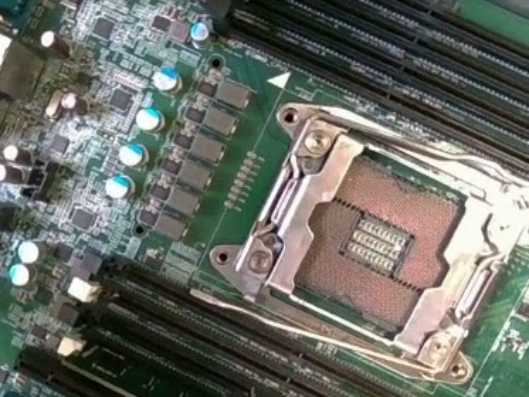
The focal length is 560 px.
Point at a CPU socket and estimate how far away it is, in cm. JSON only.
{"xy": [383, 238], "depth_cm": 19.7}
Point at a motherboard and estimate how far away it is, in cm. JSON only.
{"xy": [295, 172], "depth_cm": 19.5}
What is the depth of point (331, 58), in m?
0.194
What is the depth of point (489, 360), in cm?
19.8
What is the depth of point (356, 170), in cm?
19.4
